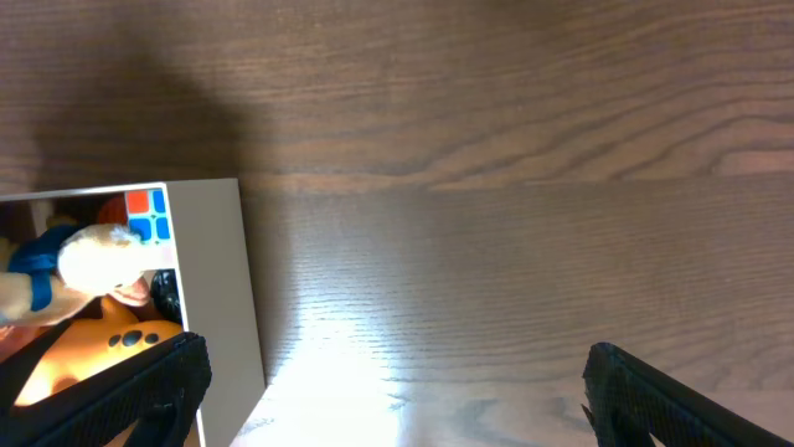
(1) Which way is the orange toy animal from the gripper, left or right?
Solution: Relative to my fingers, the orange toy animal is on my left.
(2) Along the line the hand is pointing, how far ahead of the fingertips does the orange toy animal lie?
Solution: Depth-wise, along the approach, the orange toy animal lies in front of the fingers by 6.1 inches.
